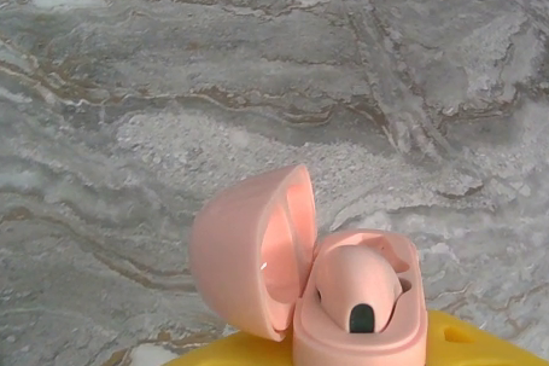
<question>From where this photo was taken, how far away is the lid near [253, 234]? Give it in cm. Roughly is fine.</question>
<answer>Roughly 6 cm</answer>
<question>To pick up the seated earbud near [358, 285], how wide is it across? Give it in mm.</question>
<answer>Roughly 12 mm</answer>
